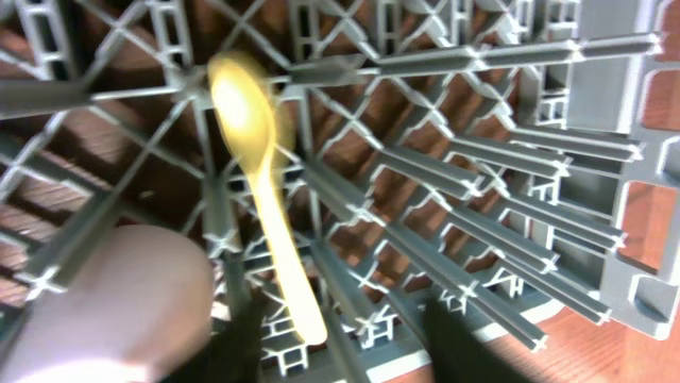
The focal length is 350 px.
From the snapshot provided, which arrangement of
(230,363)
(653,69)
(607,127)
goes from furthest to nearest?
(607,127)
(653,69)
(230,363)

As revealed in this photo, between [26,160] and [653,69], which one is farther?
[653,69]

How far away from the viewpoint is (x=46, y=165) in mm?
156

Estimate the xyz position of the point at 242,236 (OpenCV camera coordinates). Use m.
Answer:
(-0.056, 0.028, 0.204)

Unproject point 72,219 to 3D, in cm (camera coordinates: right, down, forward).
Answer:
(-10.8, 1.2, 14.0)

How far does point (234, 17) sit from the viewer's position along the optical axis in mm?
166

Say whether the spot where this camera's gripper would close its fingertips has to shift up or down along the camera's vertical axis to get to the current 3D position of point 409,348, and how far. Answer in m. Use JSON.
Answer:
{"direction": "down", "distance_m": 0.086}

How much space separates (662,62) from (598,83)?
0.032 metres

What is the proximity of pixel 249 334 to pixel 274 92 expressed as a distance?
0.139m

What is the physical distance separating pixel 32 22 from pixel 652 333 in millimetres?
391

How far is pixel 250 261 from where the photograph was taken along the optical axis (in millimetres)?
207

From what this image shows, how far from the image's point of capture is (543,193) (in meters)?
0.271

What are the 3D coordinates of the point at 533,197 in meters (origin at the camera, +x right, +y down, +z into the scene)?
(0.144, 0.005, 0.250)

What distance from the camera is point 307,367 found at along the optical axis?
9.67 inches

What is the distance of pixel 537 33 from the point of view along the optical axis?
0.230 meters

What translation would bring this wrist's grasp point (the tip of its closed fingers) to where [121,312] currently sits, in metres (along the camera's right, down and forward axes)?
(-0.073, 0.007, 0.021)

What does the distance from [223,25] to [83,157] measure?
9.7 cm

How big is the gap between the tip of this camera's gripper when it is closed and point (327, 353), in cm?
18.3

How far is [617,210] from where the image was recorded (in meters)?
0.239

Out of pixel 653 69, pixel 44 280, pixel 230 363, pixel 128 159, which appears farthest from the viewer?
pixel 653 69

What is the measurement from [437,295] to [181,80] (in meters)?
0.230

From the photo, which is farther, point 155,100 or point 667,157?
point 667,157

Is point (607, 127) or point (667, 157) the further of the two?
point (607, 127)

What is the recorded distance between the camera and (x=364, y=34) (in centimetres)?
19.5

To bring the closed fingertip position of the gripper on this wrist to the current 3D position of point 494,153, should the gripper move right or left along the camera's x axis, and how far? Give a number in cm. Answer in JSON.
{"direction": "right", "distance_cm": 9.4}

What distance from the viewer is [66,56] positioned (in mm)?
149

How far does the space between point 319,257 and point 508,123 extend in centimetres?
16.1
